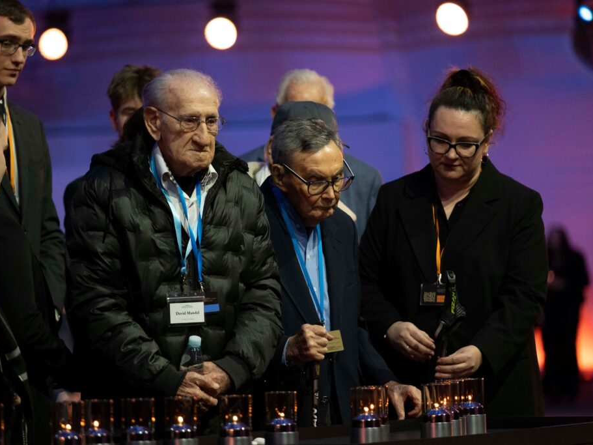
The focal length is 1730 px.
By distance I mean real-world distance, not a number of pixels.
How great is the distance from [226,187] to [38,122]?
1661 mm

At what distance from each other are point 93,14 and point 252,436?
12325 millimetres

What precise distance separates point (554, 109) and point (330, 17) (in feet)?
7.75

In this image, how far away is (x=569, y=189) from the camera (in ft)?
55.5

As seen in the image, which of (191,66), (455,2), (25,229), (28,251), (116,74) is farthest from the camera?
(191,66)

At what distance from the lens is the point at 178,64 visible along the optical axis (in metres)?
16.2

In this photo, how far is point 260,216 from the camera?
5.51 metres

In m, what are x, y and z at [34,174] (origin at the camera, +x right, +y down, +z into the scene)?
(-1.00, -0.18, 6.65)

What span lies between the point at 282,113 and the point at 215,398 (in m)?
1.59

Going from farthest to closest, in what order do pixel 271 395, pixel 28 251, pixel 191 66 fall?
pixel 191 66 → pixel 28 251 → pixel 271 395

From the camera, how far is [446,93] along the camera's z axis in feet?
19.7

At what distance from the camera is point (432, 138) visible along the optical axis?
236 inches

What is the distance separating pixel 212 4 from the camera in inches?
543

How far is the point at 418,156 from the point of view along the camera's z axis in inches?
659

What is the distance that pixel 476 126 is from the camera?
592 cm

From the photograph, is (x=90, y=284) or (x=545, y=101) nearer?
(x=90, y=284)

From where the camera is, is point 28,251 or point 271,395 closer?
point 271,395

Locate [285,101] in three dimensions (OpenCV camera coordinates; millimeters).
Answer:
(-52, -565, 8083)

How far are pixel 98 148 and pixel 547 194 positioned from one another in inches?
173

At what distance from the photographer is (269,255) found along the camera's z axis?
5.52 meters

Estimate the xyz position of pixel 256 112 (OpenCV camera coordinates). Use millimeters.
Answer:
(-376, -1042, 16403)

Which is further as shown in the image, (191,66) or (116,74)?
(191,66)

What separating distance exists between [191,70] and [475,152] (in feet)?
3.42
